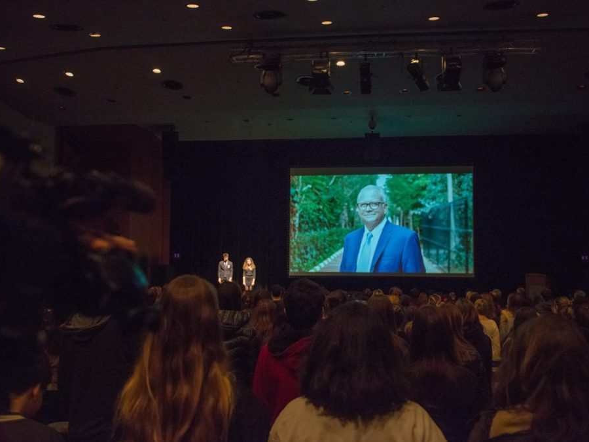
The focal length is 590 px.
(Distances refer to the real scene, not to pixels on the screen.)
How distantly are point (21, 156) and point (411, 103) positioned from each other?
412 inches

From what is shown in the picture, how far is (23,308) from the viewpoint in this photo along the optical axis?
70 centimetres

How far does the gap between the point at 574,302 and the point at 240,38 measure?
540 cm

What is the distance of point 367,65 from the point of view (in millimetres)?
8104

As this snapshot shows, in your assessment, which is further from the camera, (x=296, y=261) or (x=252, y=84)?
(x=296, y=261)

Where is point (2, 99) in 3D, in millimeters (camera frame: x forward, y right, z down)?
(10682, -5239, -2184)

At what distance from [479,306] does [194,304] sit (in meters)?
4.11

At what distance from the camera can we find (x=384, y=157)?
14.4 meters

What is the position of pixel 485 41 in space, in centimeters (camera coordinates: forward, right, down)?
(797, 261, -244)

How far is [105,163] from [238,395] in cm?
1298

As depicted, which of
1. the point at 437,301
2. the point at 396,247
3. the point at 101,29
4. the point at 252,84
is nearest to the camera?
the point at 437,301

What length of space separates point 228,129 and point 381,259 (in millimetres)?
4733

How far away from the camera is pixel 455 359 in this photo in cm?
243

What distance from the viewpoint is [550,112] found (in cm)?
1097

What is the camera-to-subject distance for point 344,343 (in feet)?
5.05

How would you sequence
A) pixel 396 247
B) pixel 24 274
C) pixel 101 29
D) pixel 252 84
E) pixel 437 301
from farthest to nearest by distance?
pixel 396 247 → pixel 252 84 → pixel 101 29 → pixel 437 301 → pixel 24 274

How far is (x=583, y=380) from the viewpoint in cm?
153

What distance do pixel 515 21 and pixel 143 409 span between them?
7439mm

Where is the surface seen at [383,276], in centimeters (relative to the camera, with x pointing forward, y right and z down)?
(1385, 211, 130)

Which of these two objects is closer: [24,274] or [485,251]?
[24,274]

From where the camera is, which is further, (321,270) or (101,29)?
(321,270)

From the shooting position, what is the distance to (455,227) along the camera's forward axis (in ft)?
45.3

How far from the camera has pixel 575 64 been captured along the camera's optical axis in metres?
8.77
